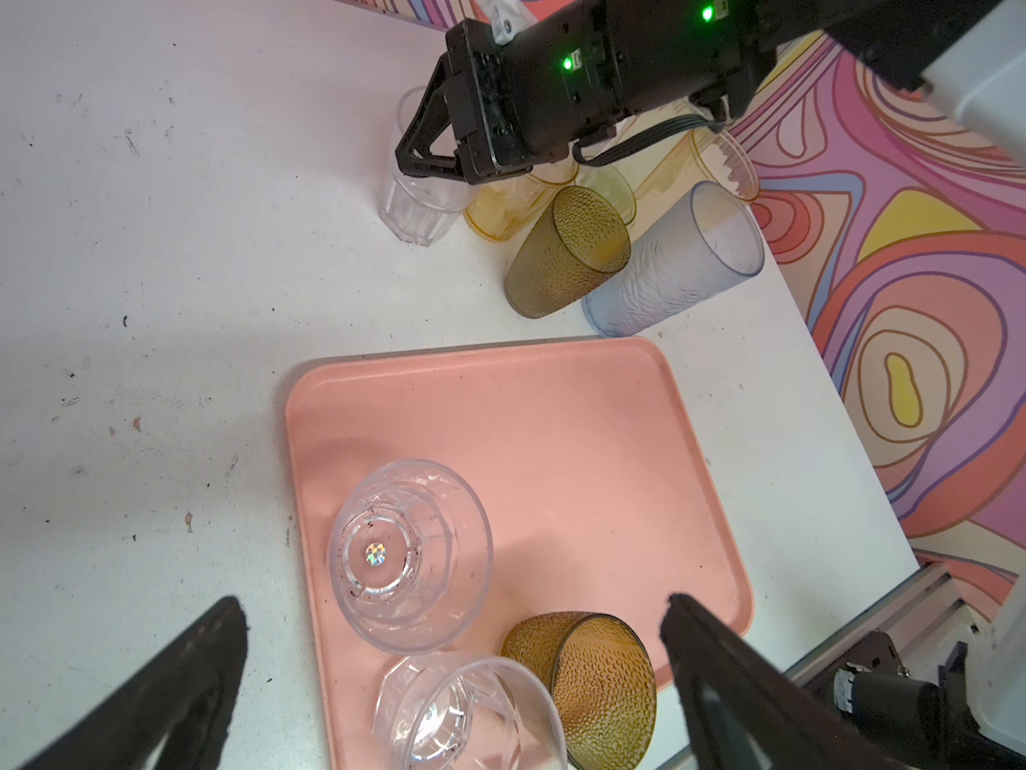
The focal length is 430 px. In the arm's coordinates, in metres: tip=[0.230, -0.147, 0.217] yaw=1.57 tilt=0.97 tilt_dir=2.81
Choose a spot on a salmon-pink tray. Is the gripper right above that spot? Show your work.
Salmon-pink tray: pixel (560, 426)
Where the gripper would land: (344, 604)
Offset right in the image ≈ 0.194 m
Offset up in the image ≈ 0.126 m
Image right, in the arm's axes = (cos(yaw), sin(yaw)) = (cos(1.57), sin(1.57)) = (0.001, 1.000)
Image up, in the arm's axes = (-sin(yaw), cos(yaw)) = (-1.000, 0.001)
Move = offset right * image right + offset up * image up = 0.194 * (0.001, 1.000) + 0.126 * (-1.000, 0.001) = (-0.126, 0.194) m
Goal = tip + move = (0.230, -0.147) + (-0.126, 0.194) = (0.104, 0.047) m
Length of the move = sqrt((-0.126)^2 + 0.194^2) = 0.231 m
Lined up (within 0.02 m)? 0.231 >= 0.02, so no
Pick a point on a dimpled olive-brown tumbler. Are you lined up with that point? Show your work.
Dimpled olive-brown tumbler: pixel (576, 247)
Where the gripper would land: (344, 604)
Offset right in the image ≈ 0.167 m
Offset up in the image ≈ 0.242 m
Image right, in the arm's axes = (cos(yaw), sin(yaw)) = (cos(1.57), sin(1.57)) = (0.001, 1.000)
Image up, in the arm's axes = (-sin(yaw), cos(yaw)) = (-1.000, 0.001)
Move = offset right * image right + offset up * image up = 0.167 * (0.001, 1.000) + 0.242 * (-1.000, 0.001) = (-0.242, 0.167) m
Goal = tip + move = (0.230, -0.147) + (-0.242, 0.167) = (-0.012, 0.020) m
Length of the move = sqrt((-0.242)^2 + 0.167^2) = 0.294 m
Lined up (within 0.02 m)? 0.294 >= 0.02, so no
